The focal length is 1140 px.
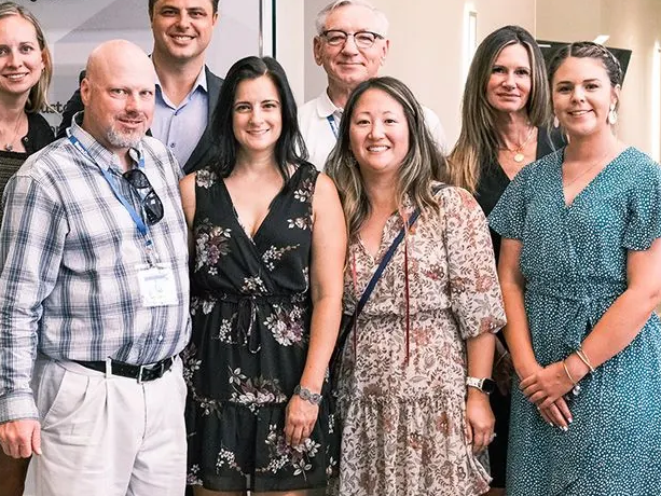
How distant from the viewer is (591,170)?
10.4 feet

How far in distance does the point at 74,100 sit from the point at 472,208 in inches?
48.9

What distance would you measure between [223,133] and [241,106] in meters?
0.10

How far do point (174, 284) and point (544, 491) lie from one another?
1.19 meters

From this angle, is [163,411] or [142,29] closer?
[163,411]

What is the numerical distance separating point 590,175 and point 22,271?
1.55m

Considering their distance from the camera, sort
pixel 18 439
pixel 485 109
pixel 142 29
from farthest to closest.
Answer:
pixel 142 29, pixel 485 109, pixel 18 439

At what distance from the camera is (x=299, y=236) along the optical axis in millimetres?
3094

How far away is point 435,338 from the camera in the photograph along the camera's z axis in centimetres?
313

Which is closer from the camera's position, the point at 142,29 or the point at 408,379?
the point at 408,379

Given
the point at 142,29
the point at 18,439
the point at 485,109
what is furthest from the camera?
the point at 142,29

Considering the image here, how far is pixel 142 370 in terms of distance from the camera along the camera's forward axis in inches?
116

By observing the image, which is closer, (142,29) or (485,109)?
(485,109)

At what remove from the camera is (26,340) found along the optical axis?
9.35 ft

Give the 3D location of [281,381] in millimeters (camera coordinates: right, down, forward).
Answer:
(-131, 360, 3087)

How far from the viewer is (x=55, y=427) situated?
2.92 metres

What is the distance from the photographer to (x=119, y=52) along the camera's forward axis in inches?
116

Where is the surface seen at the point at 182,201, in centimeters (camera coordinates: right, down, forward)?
(-41, -13, 318)

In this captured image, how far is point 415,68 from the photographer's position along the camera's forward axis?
4.40m

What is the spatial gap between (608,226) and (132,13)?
7.31 ft

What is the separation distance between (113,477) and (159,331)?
399 mm

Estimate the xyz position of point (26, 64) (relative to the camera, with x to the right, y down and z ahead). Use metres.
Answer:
(-0.91, -0.55, 3.38)

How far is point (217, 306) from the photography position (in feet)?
10.2
